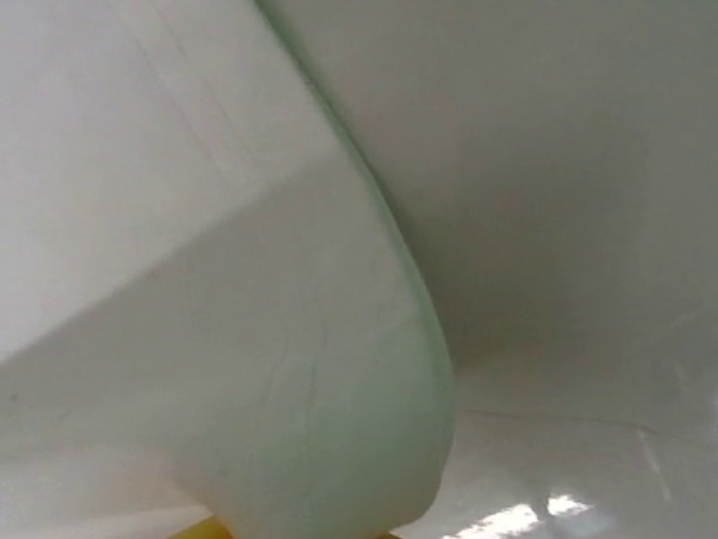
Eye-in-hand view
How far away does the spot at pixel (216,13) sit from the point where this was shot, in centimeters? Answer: ~11.4 cm
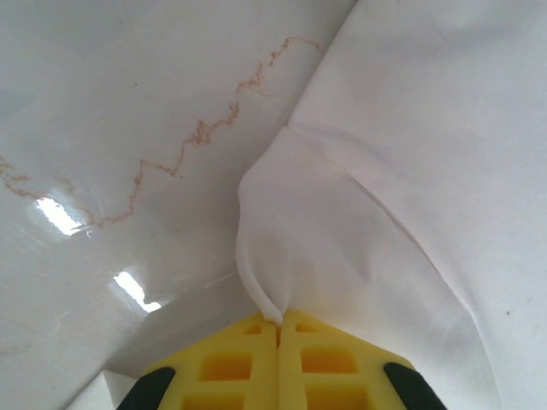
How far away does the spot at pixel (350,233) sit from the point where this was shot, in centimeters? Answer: ~11.8 cm
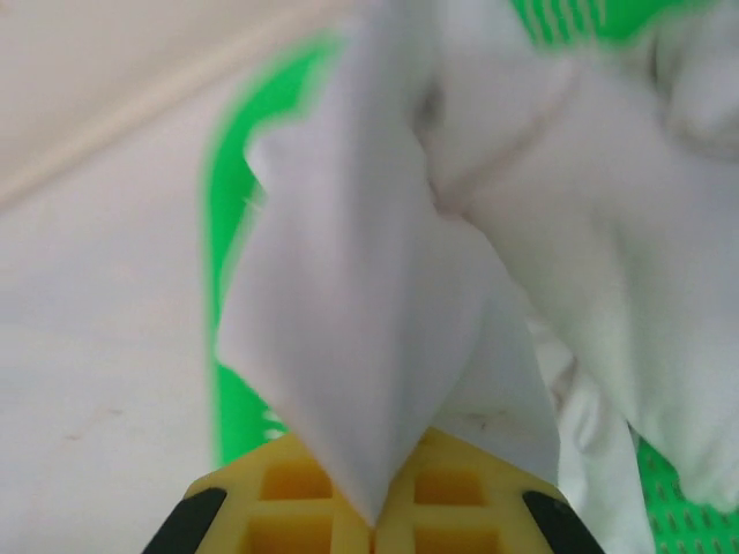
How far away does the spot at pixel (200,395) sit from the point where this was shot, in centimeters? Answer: ~29.8 cm
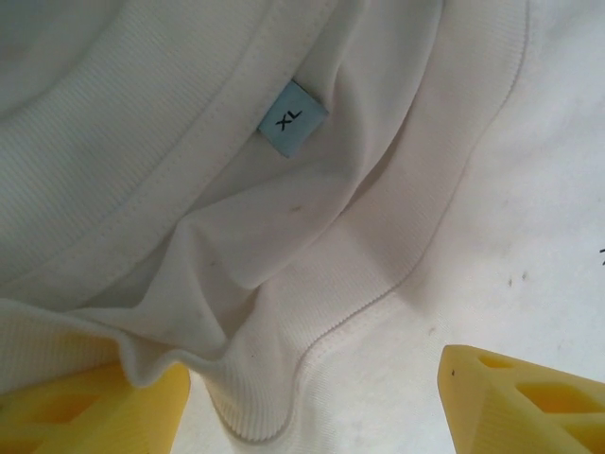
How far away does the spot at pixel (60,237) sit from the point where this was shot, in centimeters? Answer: ~7.6 cm
